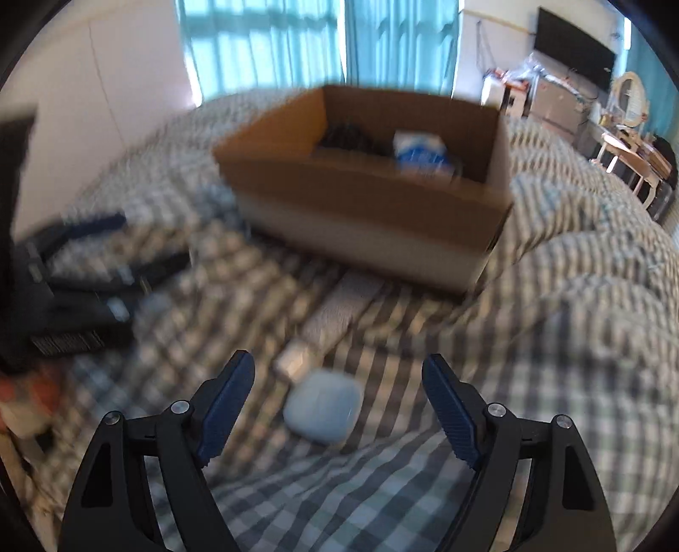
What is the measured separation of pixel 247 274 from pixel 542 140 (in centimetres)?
57.9

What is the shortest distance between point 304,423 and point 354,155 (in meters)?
0.255

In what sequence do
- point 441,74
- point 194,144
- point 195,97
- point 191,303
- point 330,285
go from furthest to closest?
1. point 441,74
2. point 195,97
3. point 194,144
4. point 330,285
5. point 191,303

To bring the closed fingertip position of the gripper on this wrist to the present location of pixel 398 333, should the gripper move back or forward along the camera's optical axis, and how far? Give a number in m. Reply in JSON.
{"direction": "forward", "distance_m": 0.059}

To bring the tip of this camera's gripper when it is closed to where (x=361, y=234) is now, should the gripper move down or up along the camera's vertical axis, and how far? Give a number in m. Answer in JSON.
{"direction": "up", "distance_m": 0.072}

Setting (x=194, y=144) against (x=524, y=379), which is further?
(x=194, y=144)

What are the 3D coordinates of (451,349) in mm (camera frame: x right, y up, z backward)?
(77, -44, -165)

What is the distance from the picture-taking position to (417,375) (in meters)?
0.174

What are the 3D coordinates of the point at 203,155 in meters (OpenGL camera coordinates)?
(-0.174, 0.167, -0.273)

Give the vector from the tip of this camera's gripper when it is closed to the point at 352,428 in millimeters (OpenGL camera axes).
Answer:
(7, -58, -25)

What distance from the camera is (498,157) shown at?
0.535ft

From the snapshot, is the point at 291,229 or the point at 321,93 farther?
the point at 321,93

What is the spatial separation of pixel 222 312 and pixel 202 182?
16.6 cm

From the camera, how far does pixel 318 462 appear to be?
133 millimetres

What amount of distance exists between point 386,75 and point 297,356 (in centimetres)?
242.9

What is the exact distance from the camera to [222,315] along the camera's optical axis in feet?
0.549

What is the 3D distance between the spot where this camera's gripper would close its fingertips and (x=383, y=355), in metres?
0.066

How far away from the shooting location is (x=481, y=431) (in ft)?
0.205

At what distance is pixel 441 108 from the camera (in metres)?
0.223

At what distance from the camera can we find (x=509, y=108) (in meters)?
1.144

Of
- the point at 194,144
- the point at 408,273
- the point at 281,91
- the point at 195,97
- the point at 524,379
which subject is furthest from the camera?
the point at 195,97

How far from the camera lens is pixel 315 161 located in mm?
143

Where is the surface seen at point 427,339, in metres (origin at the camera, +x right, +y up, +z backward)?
(0.061, -0.038, -0.173)

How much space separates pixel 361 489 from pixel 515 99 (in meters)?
1.971

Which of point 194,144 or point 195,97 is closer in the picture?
point 194,144

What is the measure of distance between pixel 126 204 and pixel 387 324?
10.74 inches

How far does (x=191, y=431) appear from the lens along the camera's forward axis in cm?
6.1
